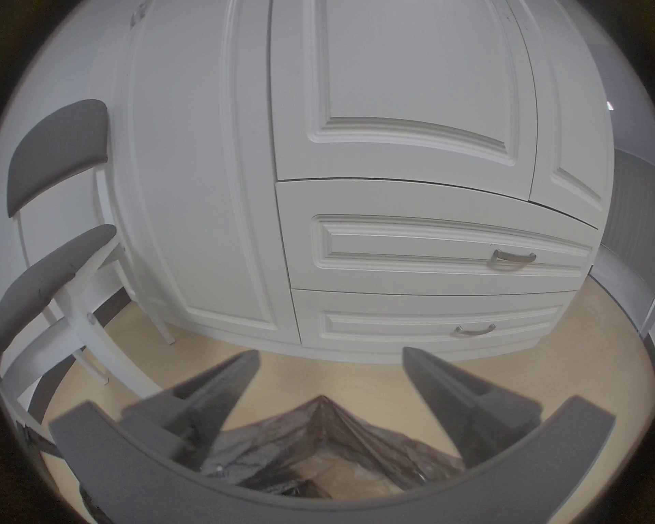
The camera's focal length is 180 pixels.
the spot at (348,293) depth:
30.4 centimeters.
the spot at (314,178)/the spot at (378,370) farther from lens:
The spot at (378,370).
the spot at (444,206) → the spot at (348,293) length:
20.4 centimeters.
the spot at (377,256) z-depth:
26.1 centimeters.
